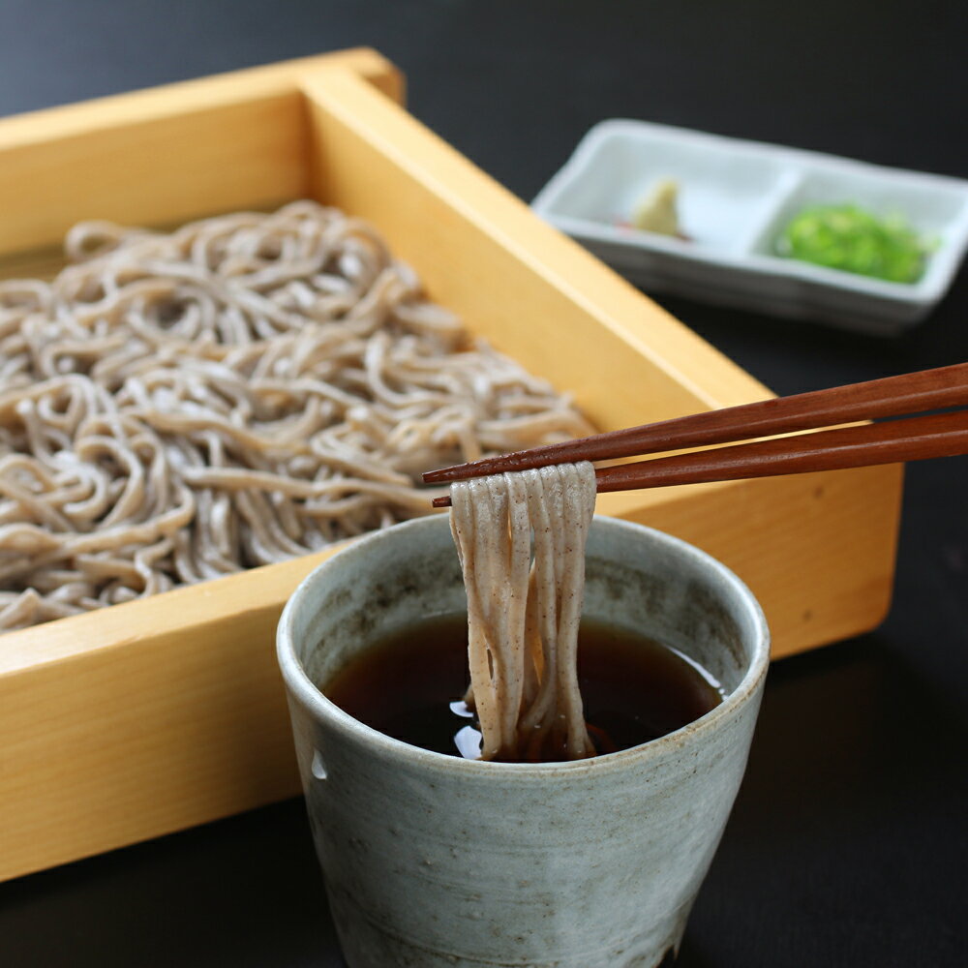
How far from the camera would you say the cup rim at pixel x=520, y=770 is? 0.35m
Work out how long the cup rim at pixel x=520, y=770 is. 0.08m
